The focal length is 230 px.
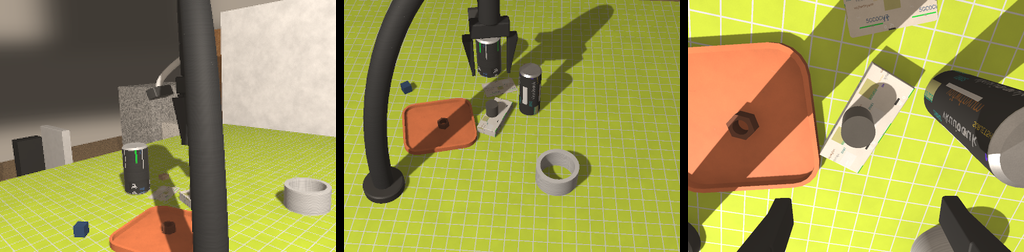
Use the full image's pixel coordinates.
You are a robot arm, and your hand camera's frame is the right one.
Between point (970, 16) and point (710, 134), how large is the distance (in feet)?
0.982

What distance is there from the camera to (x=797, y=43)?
0.230m

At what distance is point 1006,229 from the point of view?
317 millimetres

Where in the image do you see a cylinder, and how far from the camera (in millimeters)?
(857,127), 206 millimeters

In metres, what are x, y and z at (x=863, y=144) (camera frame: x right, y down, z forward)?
(0.006, 0.017, 0.212)

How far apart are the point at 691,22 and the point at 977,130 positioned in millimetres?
265

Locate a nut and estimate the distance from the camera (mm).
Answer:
[737,129], 251 mm

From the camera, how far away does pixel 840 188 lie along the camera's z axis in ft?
0.953

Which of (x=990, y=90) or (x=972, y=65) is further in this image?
(x=972, y=65)

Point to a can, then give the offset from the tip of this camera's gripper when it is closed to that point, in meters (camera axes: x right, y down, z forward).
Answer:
(982, 121), offset (0.070, -0.044, 0.026)

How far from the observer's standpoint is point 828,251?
328 mm

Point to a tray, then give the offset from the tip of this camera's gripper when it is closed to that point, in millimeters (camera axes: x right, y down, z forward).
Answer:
[774,107], offset (-93, -62, 136)

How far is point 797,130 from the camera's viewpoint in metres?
0.259

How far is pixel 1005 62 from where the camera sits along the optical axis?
0.239 metres

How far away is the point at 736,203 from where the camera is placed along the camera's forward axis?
297 millimetres

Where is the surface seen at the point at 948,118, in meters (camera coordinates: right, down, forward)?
(0.073, -0.006, 0.184)

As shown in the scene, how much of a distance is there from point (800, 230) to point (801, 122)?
0.511ft

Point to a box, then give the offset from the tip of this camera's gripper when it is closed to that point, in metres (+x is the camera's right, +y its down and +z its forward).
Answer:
(881, 107), offset (0.021, -0.059, 0.119)

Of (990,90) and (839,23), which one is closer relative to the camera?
(990,90)

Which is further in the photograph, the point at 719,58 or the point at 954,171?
the point at 954,171

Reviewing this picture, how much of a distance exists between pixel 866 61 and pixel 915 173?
14.6 centimetres

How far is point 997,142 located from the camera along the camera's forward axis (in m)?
0.125
